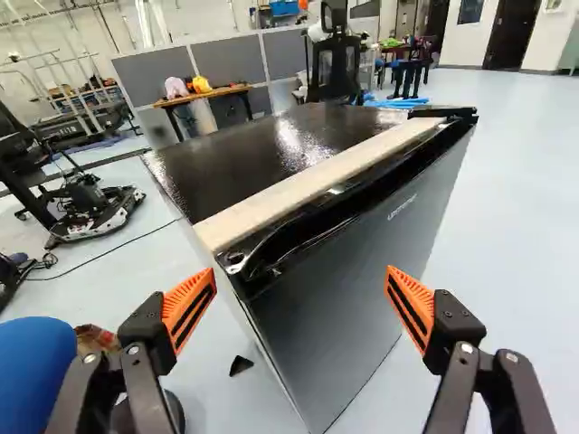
What's the distance to the closed door seen at (352,271) from the camera position? No need to be exact.
=> 0.3 meters
camera to the pale strip seen at (317,180) distance pls
No need to be exact.
=> 0.2 meters
Which would the camera see as farther away: the point at (147,258) or the point at (393,23)?
=> the point at (393,23)
Estimate, in the real 3D scene, the distance from the closed door seen at (352,271) to the point at (147,258). No need to be exact.
=> 1.5 meters
Estimate the camera's range to the point at (496,150). No need to be exact.
=> 1.9 meters
